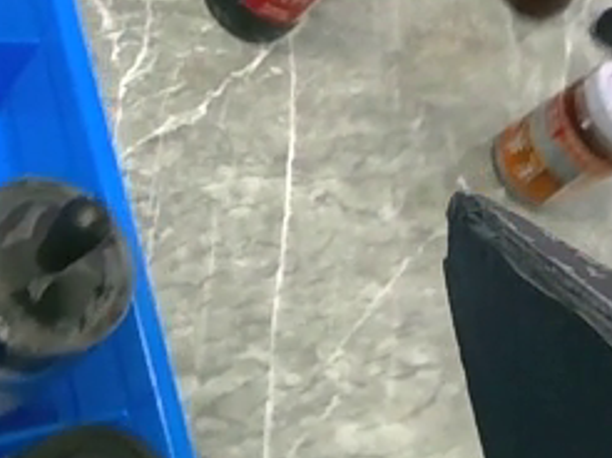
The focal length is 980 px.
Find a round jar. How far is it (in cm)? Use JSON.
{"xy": [608, 123], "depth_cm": 57.3}
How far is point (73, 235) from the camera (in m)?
0.297
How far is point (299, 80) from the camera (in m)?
0.595
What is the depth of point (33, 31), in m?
0.438
